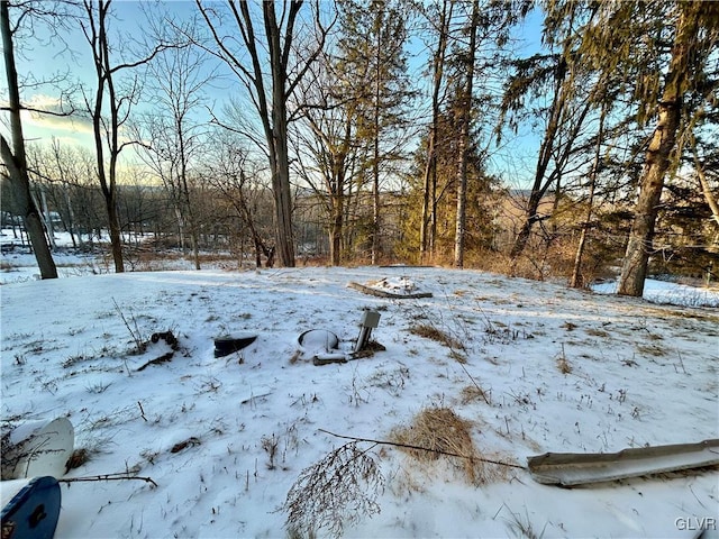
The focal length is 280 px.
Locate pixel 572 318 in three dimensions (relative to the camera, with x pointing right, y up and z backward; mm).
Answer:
(3048, -700, -4059)

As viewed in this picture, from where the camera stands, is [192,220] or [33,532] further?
[192,220]

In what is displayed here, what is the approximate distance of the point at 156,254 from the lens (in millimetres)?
25250

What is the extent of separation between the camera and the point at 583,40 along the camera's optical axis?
3.68 meters

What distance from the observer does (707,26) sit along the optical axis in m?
2.65

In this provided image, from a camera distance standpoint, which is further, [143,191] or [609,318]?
[143,191]

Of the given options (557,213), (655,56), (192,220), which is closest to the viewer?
(655,56)

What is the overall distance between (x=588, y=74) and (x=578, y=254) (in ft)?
18.6

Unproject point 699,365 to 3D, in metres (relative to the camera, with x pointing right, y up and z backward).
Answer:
(3.21, -0.91, -2.68)

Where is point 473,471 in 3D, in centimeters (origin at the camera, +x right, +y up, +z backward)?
(60, -106, -149)

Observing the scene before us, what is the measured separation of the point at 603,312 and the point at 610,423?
325cm

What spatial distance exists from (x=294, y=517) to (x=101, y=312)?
3.75 meters

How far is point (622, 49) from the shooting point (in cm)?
359

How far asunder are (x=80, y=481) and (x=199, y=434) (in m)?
0.53

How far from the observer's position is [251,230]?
11.2 m

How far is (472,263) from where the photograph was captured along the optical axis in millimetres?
11906

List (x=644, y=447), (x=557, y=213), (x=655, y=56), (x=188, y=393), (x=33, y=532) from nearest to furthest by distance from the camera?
1. (x=33, y=532)
2. (x=644, y=447)
3. (x=188, y=393)
4. (x=655, y=56)
5. (x=557, y=213)

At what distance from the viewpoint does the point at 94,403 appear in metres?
2.01

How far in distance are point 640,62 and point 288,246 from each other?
7.70 meters

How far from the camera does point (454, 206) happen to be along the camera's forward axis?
1432 centimetres

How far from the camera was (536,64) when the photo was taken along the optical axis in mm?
8938

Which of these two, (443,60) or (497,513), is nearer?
(497,513)

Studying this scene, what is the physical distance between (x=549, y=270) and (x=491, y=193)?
4.02 meters
